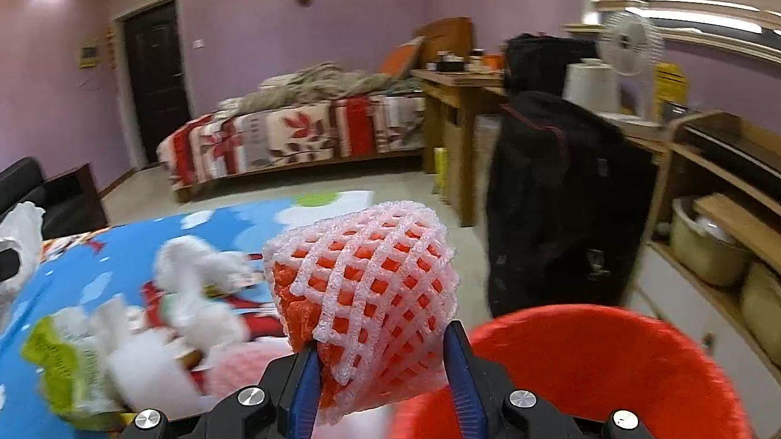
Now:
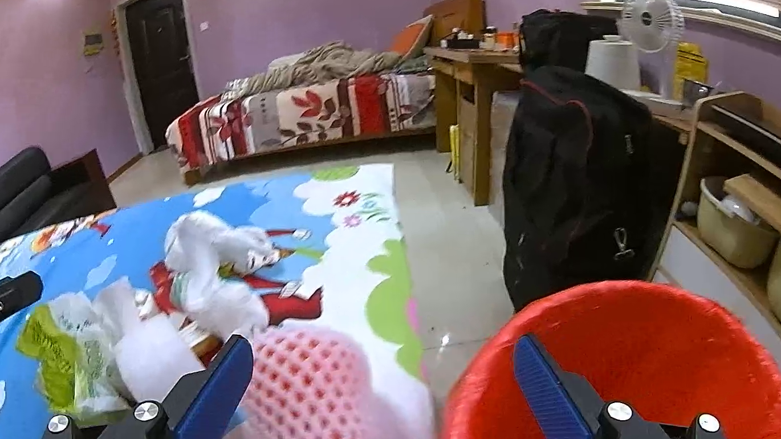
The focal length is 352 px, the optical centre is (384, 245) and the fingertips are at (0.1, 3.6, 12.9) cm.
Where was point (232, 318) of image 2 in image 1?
[215, 334]
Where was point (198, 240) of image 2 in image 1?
[184, 263]
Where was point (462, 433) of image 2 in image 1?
[407, 438]
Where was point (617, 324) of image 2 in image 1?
[566, 345]
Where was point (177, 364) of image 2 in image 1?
[164, 372]
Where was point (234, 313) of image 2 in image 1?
[216, 330]
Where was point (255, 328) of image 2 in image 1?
[234, 343]
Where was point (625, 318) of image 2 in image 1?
[574, 339]
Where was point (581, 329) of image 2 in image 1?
[530, 350]
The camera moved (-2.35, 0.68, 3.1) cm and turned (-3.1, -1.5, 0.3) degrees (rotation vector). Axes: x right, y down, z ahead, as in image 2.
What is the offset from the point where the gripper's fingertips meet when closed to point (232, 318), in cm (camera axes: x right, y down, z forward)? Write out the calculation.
In image 1: (215, 334)
Lens distortion: too large to triangulate
Depth ≈ 24.6 cm
Right of the camera ≈ -11.6 cm
Down from the camera ≈ 5.6 cm
Offset = (right, down, depth) - fingertips = (-11.6, 5.6, 24.6) - (0.1, 3.6, 12.9) = (-11.7, 2.0, 11.7) cm
Between the fingers? no
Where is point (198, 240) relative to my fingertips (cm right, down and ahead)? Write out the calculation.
In image 1: (184, 263)
Lens distortion: too large to triangulate
Depth ≈ 25.2 cm
Right of the camera ≈ -14.8 cm
Down from the camera ≈ -0.4 cm
Offset = (right, down, depth) - fingertips = (-14.8, -0.4, 25.2) - (0.1, 3.6, 12.9) = (-14.9, -4.0, 12.3) cm
Between the fingers? no
